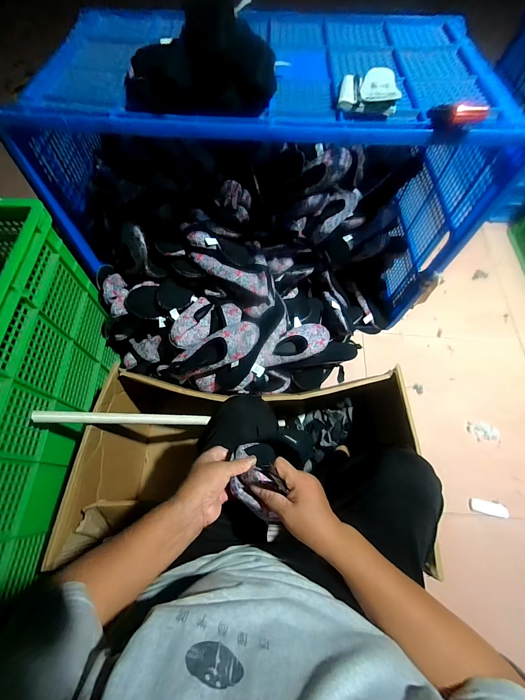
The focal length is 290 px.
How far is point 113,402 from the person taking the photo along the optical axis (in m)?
0.71

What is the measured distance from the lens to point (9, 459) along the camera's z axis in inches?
20.56

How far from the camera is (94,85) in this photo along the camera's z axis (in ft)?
2.05

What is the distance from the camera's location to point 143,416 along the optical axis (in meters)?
0.70

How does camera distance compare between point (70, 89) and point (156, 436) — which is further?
point (156, 436)

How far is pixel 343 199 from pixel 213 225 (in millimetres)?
465

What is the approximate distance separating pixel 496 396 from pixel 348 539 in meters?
1.20

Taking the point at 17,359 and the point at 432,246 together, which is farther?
the point at 432,246

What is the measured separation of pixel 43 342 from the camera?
24.31 inches

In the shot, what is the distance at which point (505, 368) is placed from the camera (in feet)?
3.91

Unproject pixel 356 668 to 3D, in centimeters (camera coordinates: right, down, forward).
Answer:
(7.6, 26.2, 22.8)

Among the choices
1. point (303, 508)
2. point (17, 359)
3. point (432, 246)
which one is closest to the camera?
point (303, 508)

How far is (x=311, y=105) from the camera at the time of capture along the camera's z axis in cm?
64.6

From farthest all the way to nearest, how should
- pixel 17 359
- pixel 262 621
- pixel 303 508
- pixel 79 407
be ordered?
pixel 79 407
pixel 17 359
pixel 303 508
pixel 262 621

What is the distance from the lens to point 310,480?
0.38 metres

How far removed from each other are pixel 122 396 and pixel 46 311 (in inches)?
10.41

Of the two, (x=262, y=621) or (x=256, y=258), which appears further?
(x=256, y=258)

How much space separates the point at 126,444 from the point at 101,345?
314 mm

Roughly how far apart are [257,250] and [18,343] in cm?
63.4

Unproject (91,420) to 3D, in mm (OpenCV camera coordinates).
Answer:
(-387, 161, 622)

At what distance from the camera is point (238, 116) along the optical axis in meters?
0.57

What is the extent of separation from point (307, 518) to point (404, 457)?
21.1 cm

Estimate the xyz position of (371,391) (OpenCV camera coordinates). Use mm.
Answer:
(297, 119, 801)
